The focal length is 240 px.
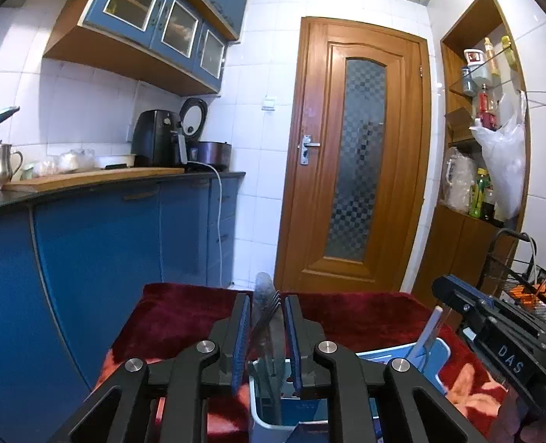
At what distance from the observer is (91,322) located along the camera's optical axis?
46.6cm

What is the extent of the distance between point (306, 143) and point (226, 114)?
1.839 ft

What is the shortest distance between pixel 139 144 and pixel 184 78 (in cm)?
47.5

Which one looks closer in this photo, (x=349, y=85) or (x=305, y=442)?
(x=305, y=442)

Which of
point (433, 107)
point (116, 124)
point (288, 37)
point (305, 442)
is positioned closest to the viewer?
point (305, 442)

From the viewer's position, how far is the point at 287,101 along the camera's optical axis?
133.3 cm

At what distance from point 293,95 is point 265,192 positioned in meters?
0.64

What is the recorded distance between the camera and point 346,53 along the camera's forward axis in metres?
1.17

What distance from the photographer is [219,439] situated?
161 mm

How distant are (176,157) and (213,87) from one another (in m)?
0.63

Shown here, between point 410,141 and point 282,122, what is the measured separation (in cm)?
79.6

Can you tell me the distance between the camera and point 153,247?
74.3cm

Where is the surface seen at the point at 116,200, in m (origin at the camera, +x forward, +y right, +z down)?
(0.548, -0.427, -0.064)

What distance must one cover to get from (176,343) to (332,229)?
4.107ft

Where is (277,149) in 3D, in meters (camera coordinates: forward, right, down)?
(1.411, 0.028, -0.439)

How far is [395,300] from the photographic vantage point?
45.7 centimetres

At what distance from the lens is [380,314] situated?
40.4 centimetres

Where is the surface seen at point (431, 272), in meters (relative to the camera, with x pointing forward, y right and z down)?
(1.045, 0.851, 0.253)

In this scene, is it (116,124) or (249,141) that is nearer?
(116,124)

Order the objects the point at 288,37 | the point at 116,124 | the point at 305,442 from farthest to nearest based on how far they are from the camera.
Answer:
the point at 288,37, the point at 116,124, the point at 305,442

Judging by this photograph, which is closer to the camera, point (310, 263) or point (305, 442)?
point (305, 442)

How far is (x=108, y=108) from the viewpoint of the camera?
2.879 ft

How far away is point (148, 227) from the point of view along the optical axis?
70.8cm
